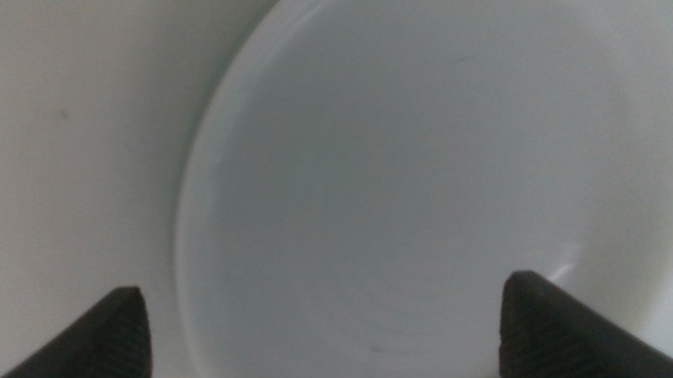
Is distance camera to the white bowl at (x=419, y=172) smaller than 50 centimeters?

yes

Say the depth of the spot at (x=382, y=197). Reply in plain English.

That's 21.1 centimeters.

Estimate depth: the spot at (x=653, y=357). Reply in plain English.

8.8 centimeters, roughly.

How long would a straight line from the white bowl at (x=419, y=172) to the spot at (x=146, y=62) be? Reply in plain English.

Approximately 9.8 centimeters.

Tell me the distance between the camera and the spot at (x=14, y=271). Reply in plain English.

Roughly 17.1 centimeters.

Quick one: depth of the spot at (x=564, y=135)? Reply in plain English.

23.1 centimeters or so.

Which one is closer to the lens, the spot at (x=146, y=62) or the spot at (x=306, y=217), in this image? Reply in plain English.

The spot at (x=146, y=62) is in front.

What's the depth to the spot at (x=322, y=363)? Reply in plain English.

21.3 centimeters, roughly.

